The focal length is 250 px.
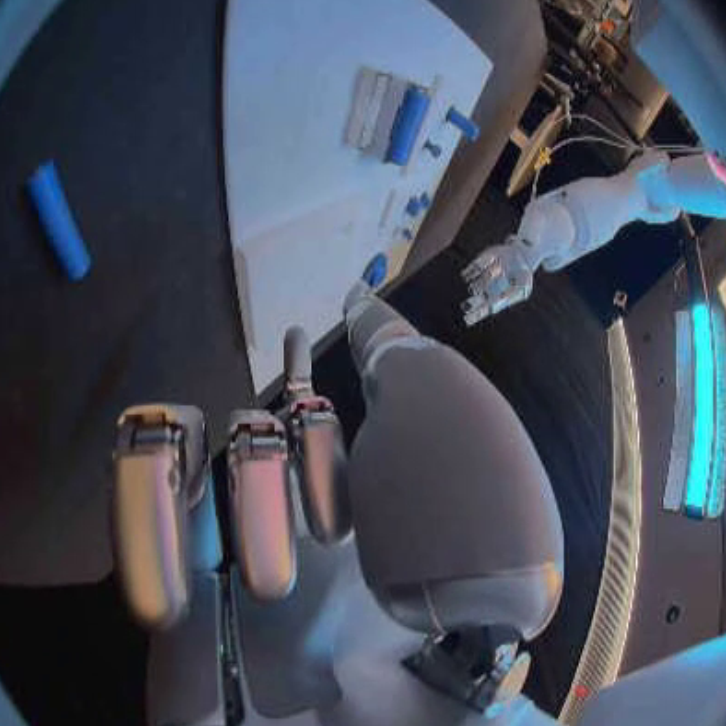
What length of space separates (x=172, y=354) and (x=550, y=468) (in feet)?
5.07

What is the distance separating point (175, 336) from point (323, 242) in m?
0.17

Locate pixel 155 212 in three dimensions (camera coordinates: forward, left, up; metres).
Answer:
(0.107, 0.120, 0.073)

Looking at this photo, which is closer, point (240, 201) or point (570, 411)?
point (240, 201)

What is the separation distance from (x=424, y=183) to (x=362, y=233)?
5.32 inches

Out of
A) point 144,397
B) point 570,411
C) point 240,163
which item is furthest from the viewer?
point 570,411

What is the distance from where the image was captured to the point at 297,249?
23.8 cm

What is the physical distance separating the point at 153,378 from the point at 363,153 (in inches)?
10.06

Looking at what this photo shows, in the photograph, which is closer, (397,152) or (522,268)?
(397,152)

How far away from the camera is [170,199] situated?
0.11 meters

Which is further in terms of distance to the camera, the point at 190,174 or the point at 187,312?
the point at 187,312

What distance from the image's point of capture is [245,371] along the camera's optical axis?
0.993ft

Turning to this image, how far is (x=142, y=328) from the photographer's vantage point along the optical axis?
141 millimetres

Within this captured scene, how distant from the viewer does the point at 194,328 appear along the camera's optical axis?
0.19 m

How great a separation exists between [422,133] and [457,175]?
276mm

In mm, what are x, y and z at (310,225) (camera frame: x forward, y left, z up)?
(230, 51, 109)

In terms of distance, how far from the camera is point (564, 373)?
1.38 meters

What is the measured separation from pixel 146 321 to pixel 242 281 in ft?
0.28

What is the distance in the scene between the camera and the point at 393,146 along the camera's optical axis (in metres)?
0.20

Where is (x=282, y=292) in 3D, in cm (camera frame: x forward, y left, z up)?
(26.5, 8.8, 6.3)

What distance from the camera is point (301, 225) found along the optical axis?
21.9cm

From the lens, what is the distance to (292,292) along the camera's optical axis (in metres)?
0.28

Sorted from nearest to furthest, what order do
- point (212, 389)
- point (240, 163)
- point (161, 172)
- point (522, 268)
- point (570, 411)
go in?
1. point (161, 172)
2. point (240, 163)
3. point (212, 389)
4. point (522, 268)
5. point (570, 411)
